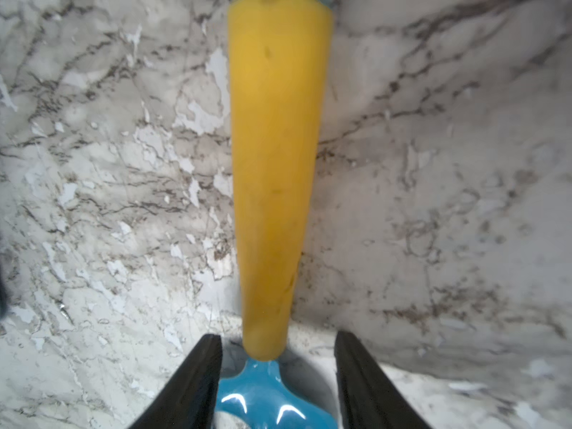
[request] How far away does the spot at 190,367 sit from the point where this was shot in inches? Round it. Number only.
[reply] 3
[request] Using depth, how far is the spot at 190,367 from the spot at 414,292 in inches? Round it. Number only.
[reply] 3
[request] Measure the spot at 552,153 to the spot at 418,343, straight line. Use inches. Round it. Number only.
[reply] 3
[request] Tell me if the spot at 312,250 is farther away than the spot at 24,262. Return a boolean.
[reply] false
